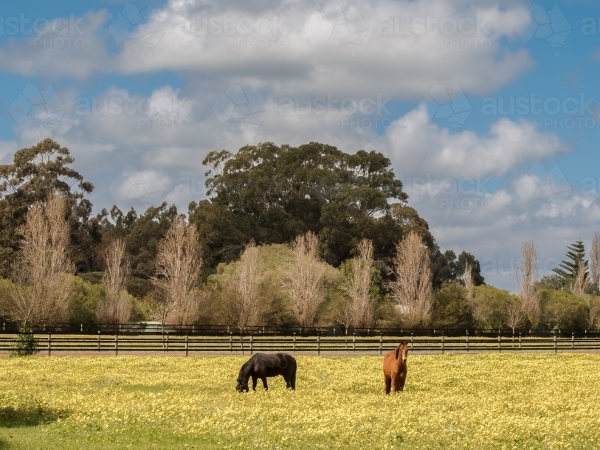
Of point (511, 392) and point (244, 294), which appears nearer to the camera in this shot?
point (511, 392)

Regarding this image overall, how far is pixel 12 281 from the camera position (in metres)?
73.4

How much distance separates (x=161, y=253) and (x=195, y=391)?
5202cm

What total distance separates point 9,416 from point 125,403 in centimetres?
316

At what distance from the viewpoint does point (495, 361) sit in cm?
4395

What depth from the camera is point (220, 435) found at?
1773 cm

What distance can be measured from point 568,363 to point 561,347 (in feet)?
43.3

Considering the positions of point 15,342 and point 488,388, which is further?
point 15,342

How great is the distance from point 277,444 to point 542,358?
33234 mm

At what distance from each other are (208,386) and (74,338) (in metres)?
30.6

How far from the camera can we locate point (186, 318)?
71614 millimetres

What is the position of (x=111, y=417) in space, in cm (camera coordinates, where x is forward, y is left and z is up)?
(1976, 437, -447)

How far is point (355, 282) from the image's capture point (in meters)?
77.8

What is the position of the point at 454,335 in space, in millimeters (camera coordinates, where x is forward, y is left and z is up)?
(64431, -11591, -8296)

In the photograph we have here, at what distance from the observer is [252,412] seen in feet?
67.3

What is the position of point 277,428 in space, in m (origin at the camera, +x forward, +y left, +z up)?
(18.55, 0.48, -4.42)

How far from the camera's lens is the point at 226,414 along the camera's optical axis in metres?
20.2

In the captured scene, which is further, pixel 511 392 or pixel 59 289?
pixel 59 289

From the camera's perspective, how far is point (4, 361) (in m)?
38.5

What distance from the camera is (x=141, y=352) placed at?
1812 inches

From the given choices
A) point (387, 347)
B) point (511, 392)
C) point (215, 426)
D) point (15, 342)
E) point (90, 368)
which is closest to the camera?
point (215, 426)

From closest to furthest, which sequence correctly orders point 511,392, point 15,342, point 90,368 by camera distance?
point 511,392 < point 90,368 < point 15,342

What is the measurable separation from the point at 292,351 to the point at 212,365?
12028mm
